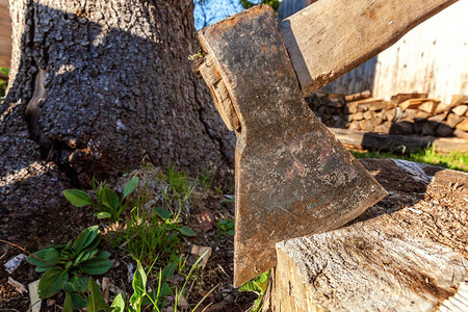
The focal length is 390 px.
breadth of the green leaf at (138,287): 1.8 centimetres
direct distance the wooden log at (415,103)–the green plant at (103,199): 181.4 centimetres
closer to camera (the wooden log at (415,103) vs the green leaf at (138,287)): the green leaf
